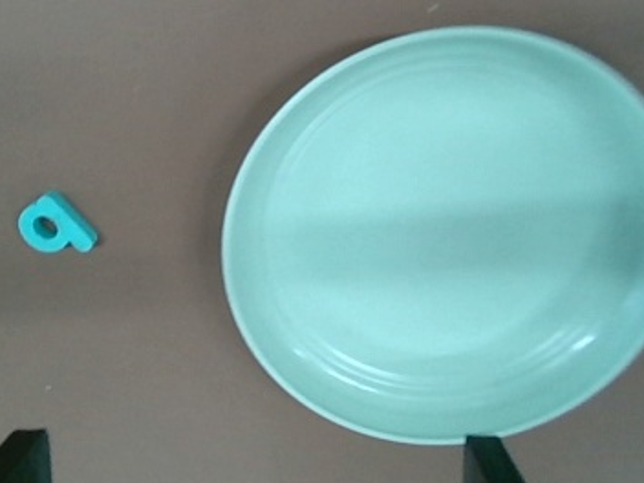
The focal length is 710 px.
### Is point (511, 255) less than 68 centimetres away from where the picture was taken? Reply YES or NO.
YES

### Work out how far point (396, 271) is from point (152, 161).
12.2 centimetres

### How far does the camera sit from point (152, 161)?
31.2 centimetres

